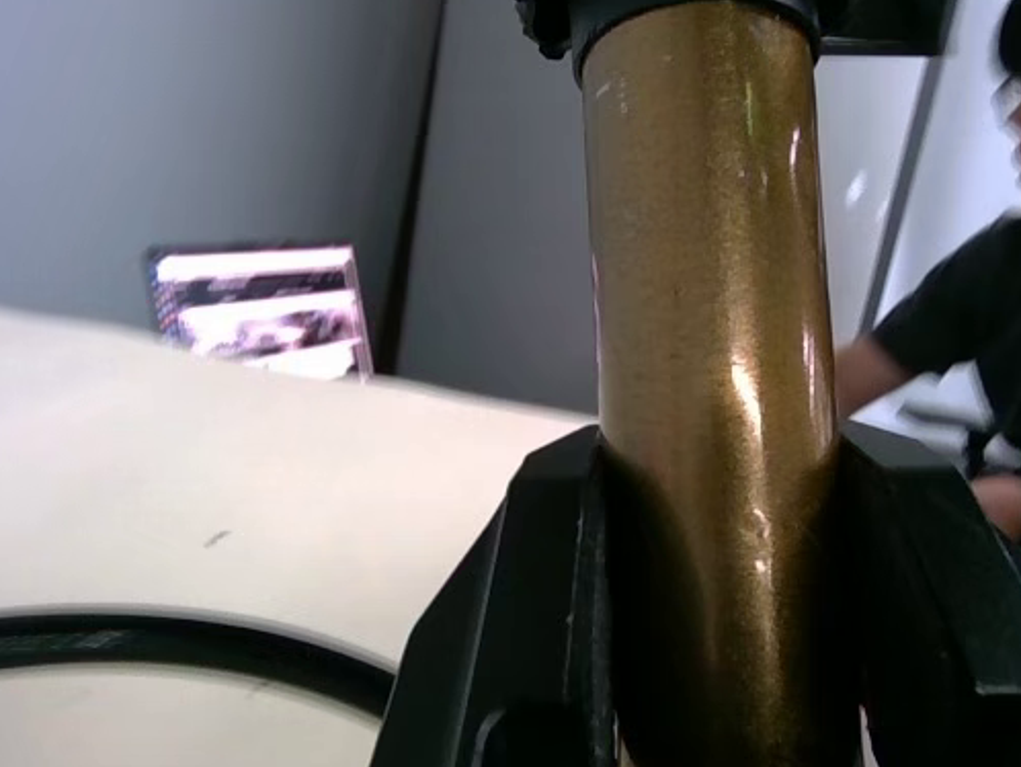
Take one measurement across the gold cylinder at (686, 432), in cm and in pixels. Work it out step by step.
Real span ≈ 2.3 cm
Opposite edges: (605, 437), (835, 425)
Apparent span = √((835 - 605)² + (437 - 425)²) = 230 px
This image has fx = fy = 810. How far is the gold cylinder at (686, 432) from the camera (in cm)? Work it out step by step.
Distance from the camera = focal length × real span / apparent span = 810 × 2.3 / 230 = 8.1 cm
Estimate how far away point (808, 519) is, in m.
0.078
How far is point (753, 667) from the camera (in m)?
0.074
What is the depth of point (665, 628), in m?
0.077
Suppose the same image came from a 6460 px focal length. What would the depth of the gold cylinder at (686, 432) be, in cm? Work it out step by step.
Distance from the camera = focal length × real span / apparent span = 6460 × 2.3 / 230 = 64.6 cm
